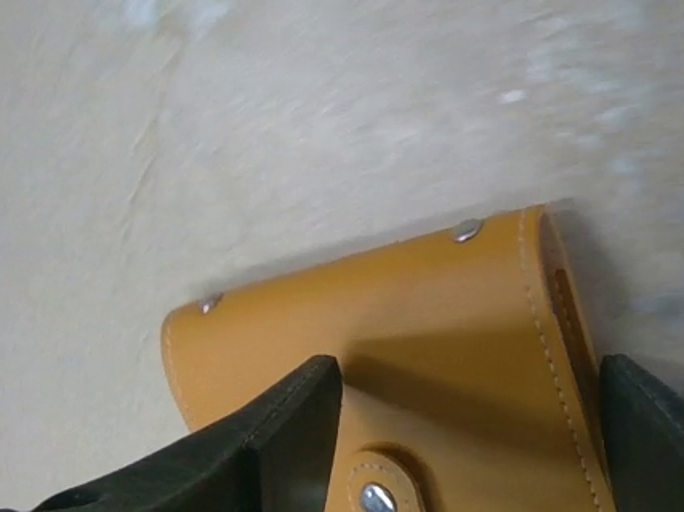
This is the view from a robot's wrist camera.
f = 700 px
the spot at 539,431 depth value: 136 mm
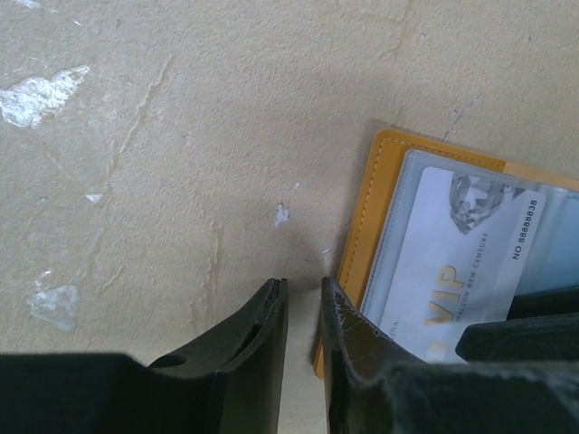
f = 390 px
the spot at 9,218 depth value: 135 mm
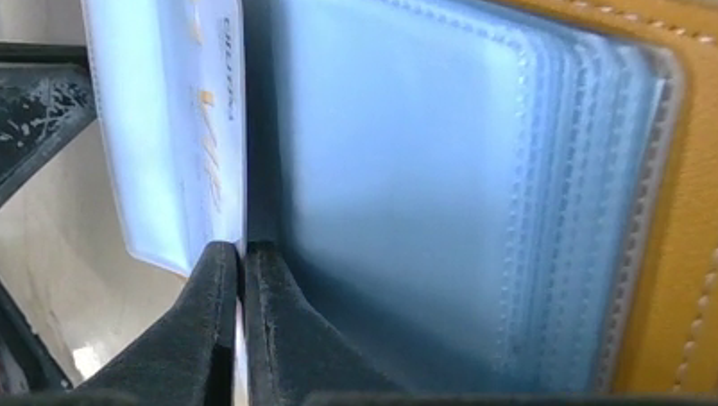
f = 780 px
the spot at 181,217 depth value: 170 mm
